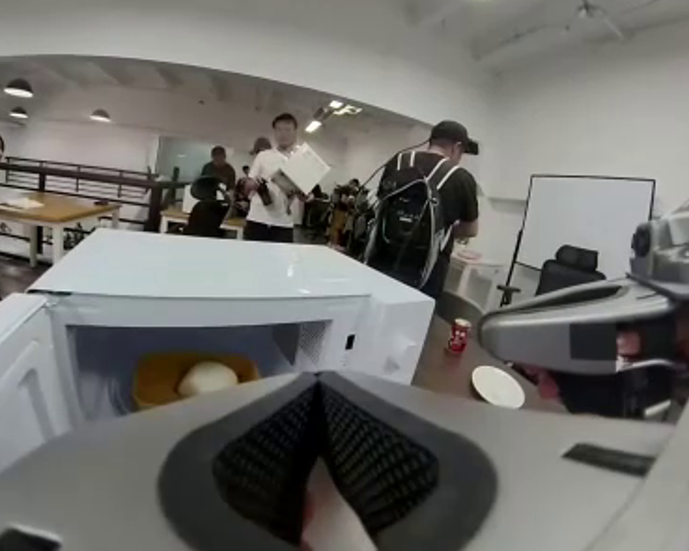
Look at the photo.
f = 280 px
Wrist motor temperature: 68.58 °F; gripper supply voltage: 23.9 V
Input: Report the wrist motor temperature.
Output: The wrist motor temperature is 68.58 °F.
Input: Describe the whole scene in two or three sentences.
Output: A gripper is in front of an open white microwave in a bright indoor workspace. Several people are in the background, including one in a white shirt and one wearing a cap and a backpack. There are also wooden tables, a whiteboard and a black office chair.
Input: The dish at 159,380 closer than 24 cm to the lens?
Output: No
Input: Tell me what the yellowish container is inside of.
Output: The yellowish container is inside the white microwave.
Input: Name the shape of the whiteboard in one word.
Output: Rectangular
